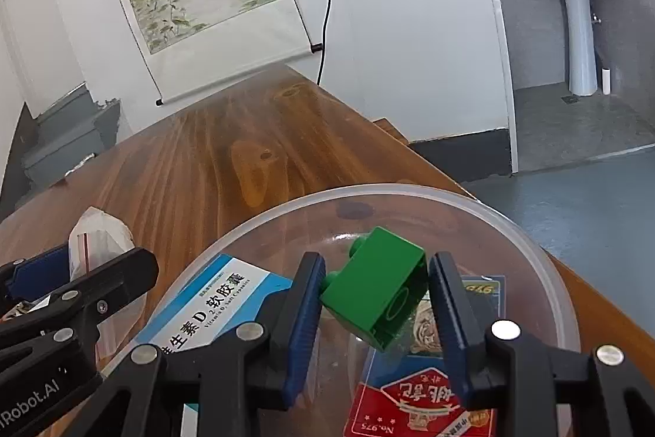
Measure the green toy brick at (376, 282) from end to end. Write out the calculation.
Actual size ≈ 3.3 cm
Opposite edges: (346, 328), (405, 240)
Apparent size = √((405 - 346)² + (328 - 240)²) = 106 px
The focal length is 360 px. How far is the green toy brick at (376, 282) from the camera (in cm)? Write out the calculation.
Distance = focal length · actual size / apparent size = 360 · 3.3 / 106 = 11.2 cm
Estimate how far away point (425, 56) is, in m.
1.215
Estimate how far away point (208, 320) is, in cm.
16.0
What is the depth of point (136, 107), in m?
1.405
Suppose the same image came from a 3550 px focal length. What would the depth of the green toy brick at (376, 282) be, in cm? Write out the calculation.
Distance = focal length · actual size / apparent size = 3550 · 3.3 / 106 = 110.5 cm
